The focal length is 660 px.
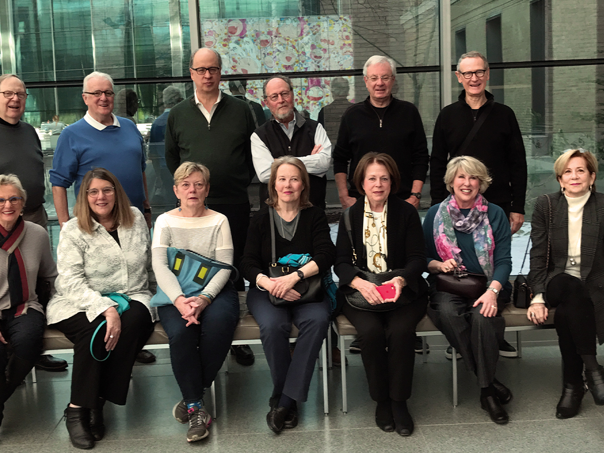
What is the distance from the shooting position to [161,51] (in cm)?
540

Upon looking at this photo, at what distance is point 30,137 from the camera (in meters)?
4.33

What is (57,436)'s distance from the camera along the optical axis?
3.49 metres

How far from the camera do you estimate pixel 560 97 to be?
561cm

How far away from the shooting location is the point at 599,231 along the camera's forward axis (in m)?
3.66

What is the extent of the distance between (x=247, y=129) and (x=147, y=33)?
5.60ft

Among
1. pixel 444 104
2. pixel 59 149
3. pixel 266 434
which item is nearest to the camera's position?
pixel 266 434

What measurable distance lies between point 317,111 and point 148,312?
2.56m

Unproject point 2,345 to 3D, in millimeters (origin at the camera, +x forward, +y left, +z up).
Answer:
(3430, 1564, -619)

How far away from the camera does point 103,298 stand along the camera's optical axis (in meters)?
3.56

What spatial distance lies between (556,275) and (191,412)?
2133 millimetres

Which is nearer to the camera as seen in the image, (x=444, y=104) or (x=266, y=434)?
(x=266, y=434)

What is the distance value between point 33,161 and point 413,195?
2.47 m

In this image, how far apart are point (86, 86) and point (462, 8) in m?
3.09

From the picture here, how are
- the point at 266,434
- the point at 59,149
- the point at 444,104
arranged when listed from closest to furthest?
1. the point at 266,434
2. the point at 59,149
3. the point at 444,104

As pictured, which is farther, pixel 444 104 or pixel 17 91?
pixel 444 104

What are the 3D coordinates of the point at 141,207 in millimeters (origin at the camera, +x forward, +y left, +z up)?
(4331, 1051, 124)

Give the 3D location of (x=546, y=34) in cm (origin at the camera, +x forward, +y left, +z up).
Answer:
(551, -203, 160)

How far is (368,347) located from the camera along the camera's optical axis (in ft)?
11.4

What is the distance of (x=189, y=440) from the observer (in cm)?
334

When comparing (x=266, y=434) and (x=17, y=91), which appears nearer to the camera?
(x=266, y=434)

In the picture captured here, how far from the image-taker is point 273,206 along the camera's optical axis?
3.82 metres

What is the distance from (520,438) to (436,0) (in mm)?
3584
